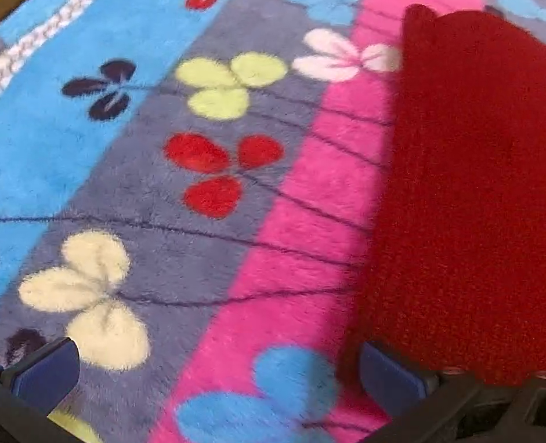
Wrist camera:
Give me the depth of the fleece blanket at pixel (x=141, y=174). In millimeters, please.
225
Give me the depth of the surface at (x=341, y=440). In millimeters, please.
176
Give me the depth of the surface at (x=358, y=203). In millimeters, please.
230
